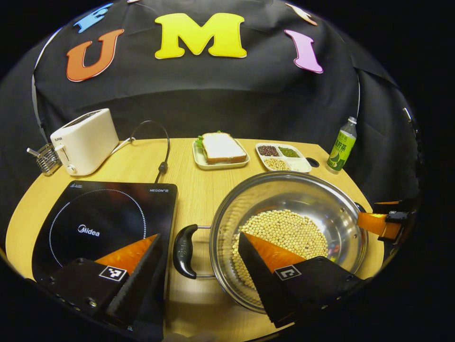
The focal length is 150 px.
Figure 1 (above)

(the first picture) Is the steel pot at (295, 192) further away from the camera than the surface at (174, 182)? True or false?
False.
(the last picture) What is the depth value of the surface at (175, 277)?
Around 155 mm.
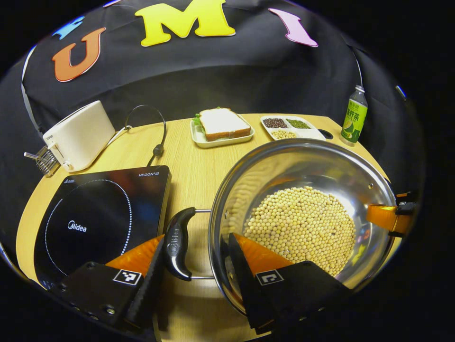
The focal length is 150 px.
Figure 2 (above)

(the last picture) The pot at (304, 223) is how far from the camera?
Around 175 mm.
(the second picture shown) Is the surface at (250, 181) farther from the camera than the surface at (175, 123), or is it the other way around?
The surface at (175, 123).
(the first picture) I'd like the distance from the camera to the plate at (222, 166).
Around 365 mm.
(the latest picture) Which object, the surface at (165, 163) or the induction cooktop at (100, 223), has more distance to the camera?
The surface at (165, 163).
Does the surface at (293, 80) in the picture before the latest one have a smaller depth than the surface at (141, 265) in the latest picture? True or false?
False.
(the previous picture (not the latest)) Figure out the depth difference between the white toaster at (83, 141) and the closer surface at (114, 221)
Around 81 mm.
